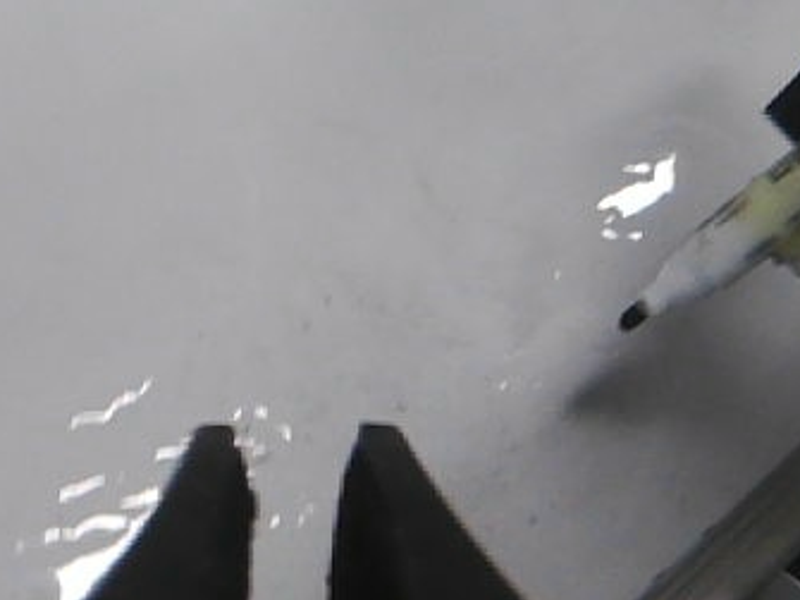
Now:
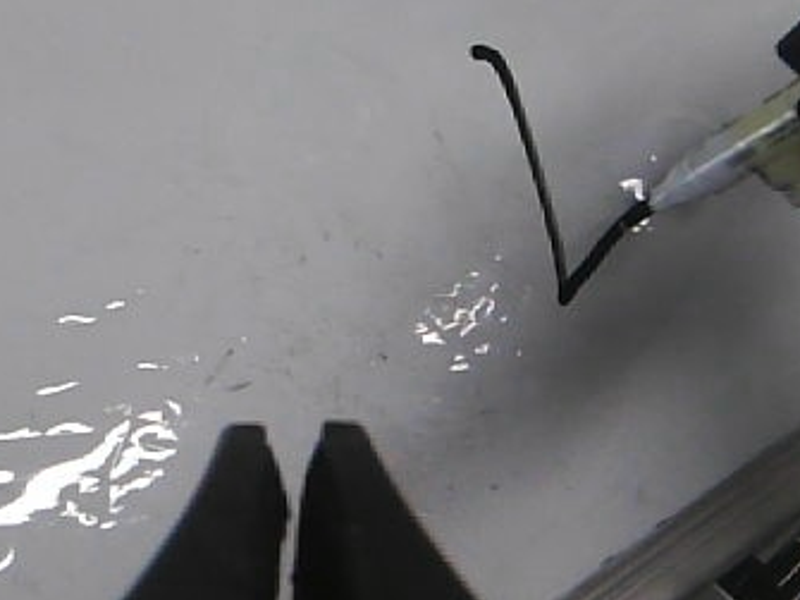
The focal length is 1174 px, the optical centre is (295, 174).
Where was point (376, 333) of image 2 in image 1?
[391, 386]
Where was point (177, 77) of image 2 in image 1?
[161, 165]
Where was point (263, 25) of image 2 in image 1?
[239, 99]
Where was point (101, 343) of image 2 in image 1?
[117, 437]
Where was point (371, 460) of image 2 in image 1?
on the gripper
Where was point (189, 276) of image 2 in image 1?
[198, 359]
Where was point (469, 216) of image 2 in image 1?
[469, 255]
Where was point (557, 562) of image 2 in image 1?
[605, 588]
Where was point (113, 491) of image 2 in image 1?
hidden
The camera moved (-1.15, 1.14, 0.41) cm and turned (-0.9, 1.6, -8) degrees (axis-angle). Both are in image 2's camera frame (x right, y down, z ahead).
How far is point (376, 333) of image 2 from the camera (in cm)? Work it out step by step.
In image 1: (391, 386)
Lens distortion: small
With the camera's turn undone = (391, 386) rotated by (0.9, -1.6, 8) degrees = (329, 376)
Shift in x = 329 − 376 = -47 px
Pixels from centre = 329 − 295 = 34 px
Depth = (focal length × move right − pixels from centre × move ahead) ÷ shift = (1174 × (-1.15) − 34 × 0.41) ÷ (-47) = (-1350.1 − 13.94) ÷ (-47) = -1364.04 ÷ (-47) = 29.0 cm
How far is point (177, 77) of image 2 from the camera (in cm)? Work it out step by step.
In image 1: (161, 165)
Lens distortion: small
With the camera's turn undone = (161, 165) rotated by (0.9, -1.6, 8) degrees = (132, 126)
Shift in y = 126 − 77 = 49 px
Pixels from centre = 126 − 174 = -48 px
Depth = (focal length × move down − pixels from centre × move ahead) ÷ shift = (1174 × 1.14 − (-48) × 0.41) ÷ 49 = (1338.36 − (-19.68)) ÷ 49 = 1358.04 ÷ 49 = 27.7 cm
